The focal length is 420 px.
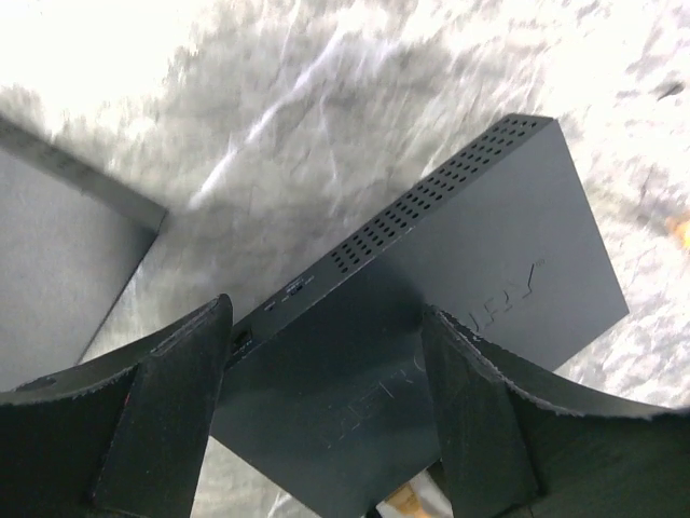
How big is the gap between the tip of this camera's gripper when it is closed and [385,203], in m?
0.046

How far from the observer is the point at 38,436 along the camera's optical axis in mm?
57

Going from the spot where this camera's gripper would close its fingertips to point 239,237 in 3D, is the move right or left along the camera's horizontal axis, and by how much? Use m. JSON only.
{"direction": "left", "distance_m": 0.031}

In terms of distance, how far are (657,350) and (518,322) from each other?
0.430 feet

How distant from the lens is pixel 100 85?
0.401ft

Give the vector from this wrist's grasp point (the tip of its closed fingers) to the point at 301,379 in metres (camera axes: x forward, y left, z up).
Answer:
(0.001, 0.009, -0.024)

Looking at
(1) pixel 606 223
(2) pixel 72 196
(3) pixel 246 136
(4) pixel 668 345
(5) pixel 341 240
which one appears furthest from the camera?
(4) pixel 668 345

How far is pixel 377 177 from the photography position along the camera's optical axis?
0.155 m

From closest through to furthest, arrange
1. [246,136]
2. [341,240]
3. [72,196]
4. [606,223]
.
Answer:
1. [72,196]
2. [246,136]
3. [341,240]
4. [606,223]

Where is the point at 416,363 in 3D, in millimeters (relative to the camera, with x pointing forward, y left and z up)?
(160, -28, -39)

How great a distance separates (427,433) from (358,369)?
0.049 meters

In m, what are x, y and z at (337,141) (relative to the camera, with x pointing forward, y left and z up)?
(0.146, 0.002, 0.041)

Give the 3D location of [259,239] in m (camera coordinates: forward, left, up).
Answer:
(0.151, 0.030, 0.008)

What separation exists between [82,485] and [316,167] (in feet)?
0.363

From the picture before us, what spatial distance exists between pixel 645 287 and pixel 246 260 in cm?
19.9

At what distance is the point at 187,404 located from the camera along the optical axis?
108 mm

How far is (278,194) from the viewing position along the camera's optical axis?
148 millimetres

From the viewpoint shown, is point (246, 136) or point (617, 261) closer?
point (246, 136)

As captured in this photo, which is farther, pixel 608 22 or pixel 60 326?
pixel 608 22

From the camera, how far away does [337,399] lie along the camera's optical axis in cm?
15.8

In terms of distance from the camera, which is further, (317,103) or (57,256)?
(317,103)

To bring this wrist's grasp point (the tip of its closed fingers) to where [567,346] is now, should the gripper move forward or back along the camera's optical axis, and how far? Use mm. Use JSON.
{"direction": "forward", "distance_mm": 27}

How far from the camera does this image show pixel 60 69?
11.8 cm

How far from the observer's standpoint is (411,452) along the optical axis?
0.584ft

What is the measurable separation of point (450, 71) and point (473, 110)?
0.056ft

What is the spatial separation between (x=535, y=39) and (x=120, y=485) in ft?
0.591

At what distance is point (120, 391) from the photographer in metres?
0.076
